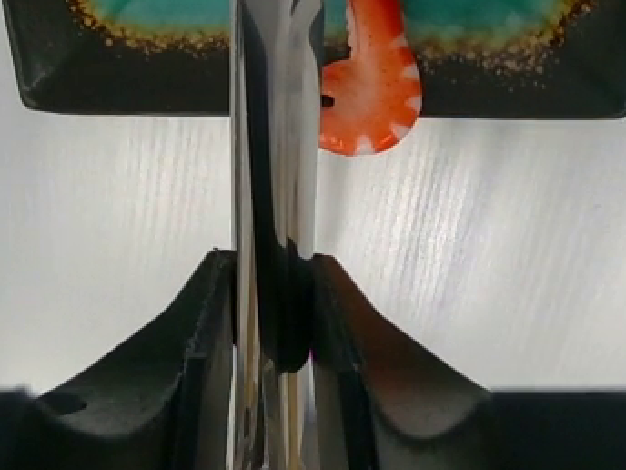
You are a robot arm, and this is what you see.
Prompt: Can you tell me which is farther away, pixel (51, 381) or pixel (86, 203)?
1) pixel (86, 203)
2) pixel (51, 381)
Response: 2)

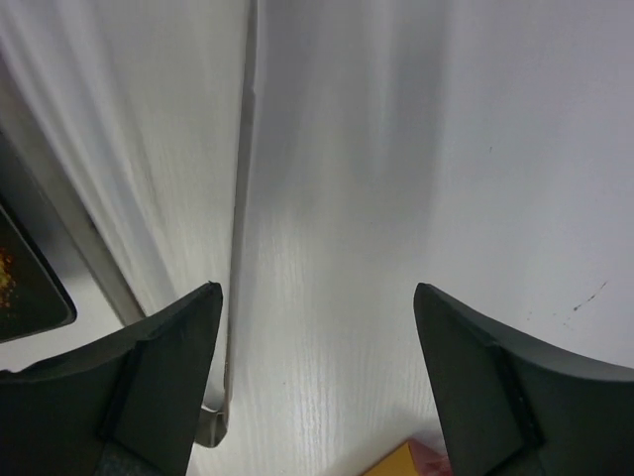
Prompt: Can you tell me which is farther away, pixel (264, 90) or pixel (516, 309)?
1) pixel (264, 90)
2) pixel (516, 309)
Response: 2)

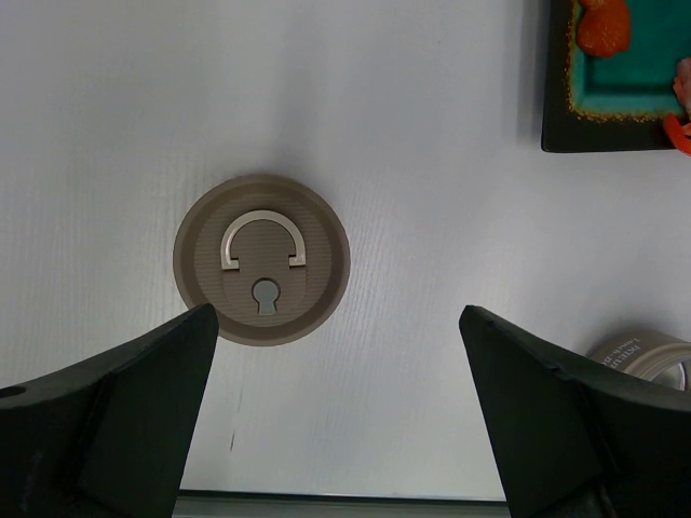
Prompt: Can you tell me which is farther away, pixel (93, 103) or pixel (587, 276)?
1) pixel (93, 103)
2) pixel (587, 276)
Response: 2)

